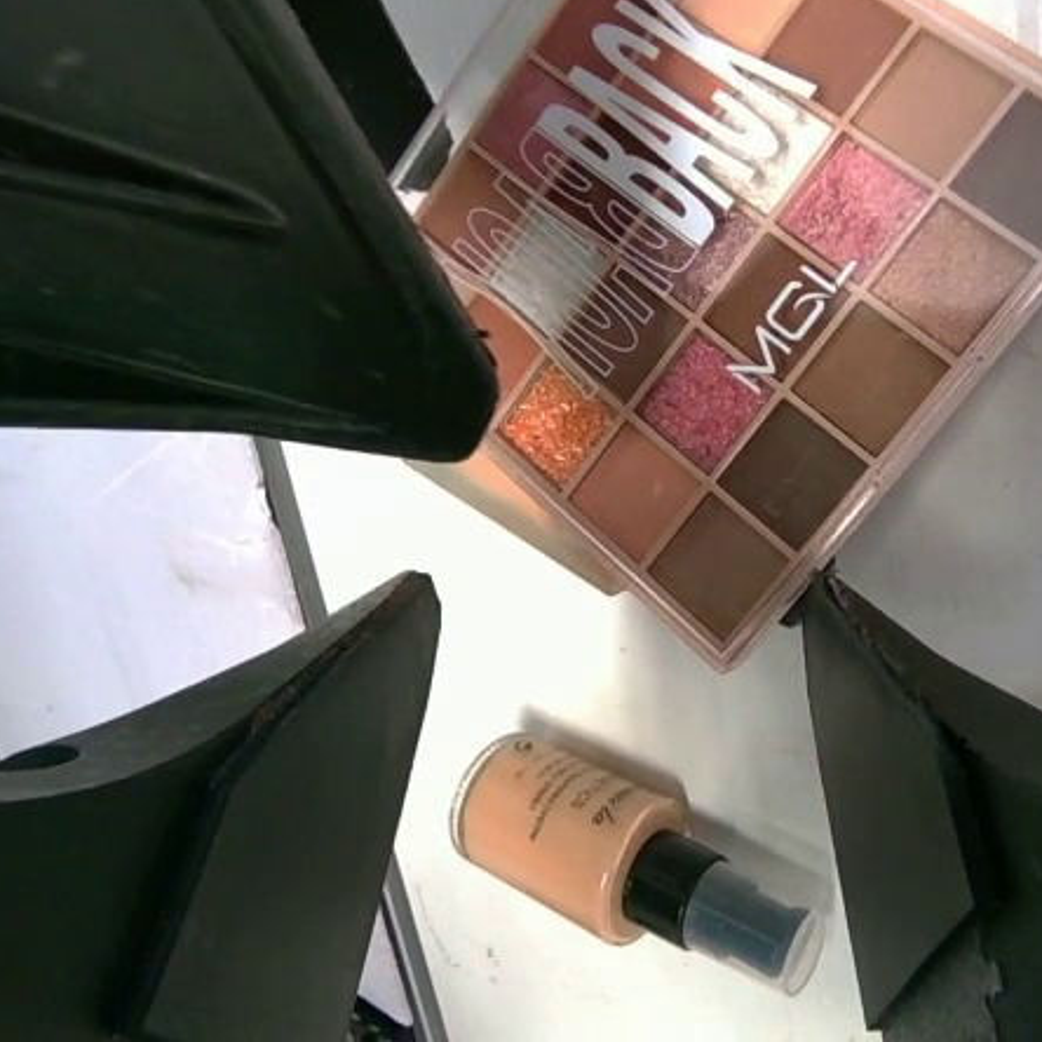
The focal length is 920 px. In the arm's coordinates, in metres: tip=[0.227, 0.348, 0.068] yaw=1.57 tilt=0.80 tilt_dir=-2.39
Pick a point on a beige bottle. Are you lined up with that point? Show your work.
Beige bottle: at (587, 841)
Going straight down, the gripper lands at: (646, 579)
Offset right in the picture ≈ -0.032 m
Offset up in the picture ≈ -0.085 m
Picture right, in the arm's axes = (cos(yaw), sin(yaw)) = (cos(1.57), sin(1.57)) = (0.001, 1.000)
Picture up, in the arm's axes = (-sin(yaw), cos(yaw)) = (-1.000, 0.001)
Move = offset right × picture right + offset up × picture up = -0.032 × (0.001, 1.000) + (-0.085) × (-1.000, 0.001) = (0.085, -0.032) m
Target = tip + move = (0.227, 0.348) + (0.085, -0.032) = (0.312, 0.316) m
Distance to move = √(0.085² + (-0.032)²) = 0.091 m
Lined up (within 0.02 m)? 0.091 ≥ 0.02, so no
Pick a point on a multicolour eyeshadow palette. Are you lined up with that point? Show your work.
Multicolour eyeshadow palette: at (759, 198)
Going straight down, the gripper lands at: (646, 579)
Offset right in the picture ≈ 0.007 m
Offset up in the picture ≈ 0.061 m
Picture right, in the arm's axes = (cos(yaw), sin(yaw)) = (cos(1.57), sin(1.57)) = (0.001, 1.000)
Picture up, in the arm's axes = (-sin(yaw), cos(yaw)) = (-1.000, 0.001)
Move = offset right × picture right + offset up × picture up = 0.007 × (0.001, 1.000) + 0.061 × (-1.000, 0.001) = (-0.061, 0.007) m
Target = tip + move = (0.227, 0.348) + (-0.061, 0.007) = (0.166, 0.355) m
Distance to move = √((-0.061)² + 0.007²) = 0.061 m
Lined up (within 0.02 m)? 0.061 ≥ 0.02, so no
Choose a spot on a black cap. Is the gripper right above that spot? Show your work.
Black cap: at (665, 876)
Going straight down, the gripper lands at: (646, 579)
Offset right in the picture ≈ -0.013 m (measured parallel to the ground, though from here the point appears right of the landing spot)
Offset up in the picture ≈ -0.089 m
Picture right, in the arm's axes = (cos(yaw), sin(yaw)) = (cos(1.57), sin(1.57)) = (0.001, 1.000)
Picture up, in the arm's axes = (-sin(yaw), cos(yaw)) = (-1.000, 0.001)
Move = offset right × picture right + offset up × picture up = -0.013 × (0.001, 1.000) + (-0.089) × (-1.000, 0.001) = (0.089, -0.013) m
Target = tip + move = (0.227, 0.348) + (0.089, -0.013) = (0.316, 0.335) m
Distance to move = √(0.089² + (-0.013)²) = 0.090 m
Lined up (within 0.02 m)? 0.090 ≥ 0.02, so no
